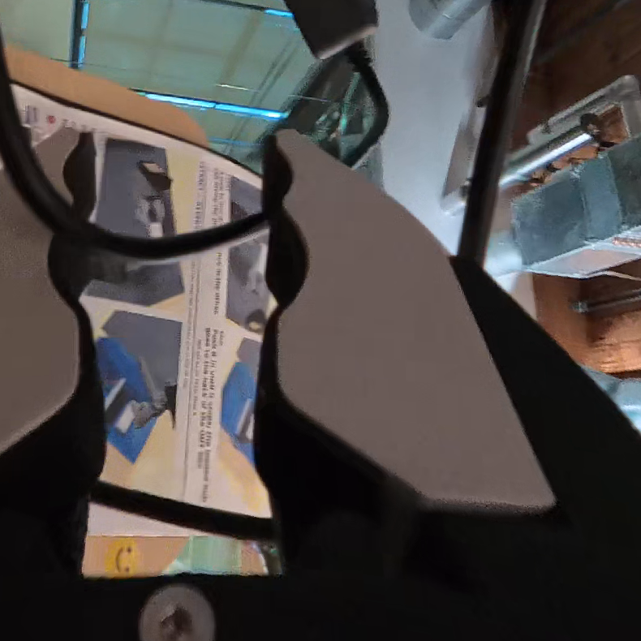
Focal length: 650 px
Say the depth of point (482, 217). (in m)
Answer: 0.140 meters
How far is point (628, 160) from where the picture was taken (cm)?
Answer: 238.6 centimeters
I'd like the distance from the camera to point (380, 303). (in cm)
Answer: 9.1 centimeters
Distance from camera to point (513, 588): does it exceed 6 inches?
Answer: No
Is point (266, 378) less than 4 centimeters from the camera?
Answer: No
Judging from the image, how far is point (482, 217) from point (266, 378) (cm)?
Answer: 7.7 centimeters
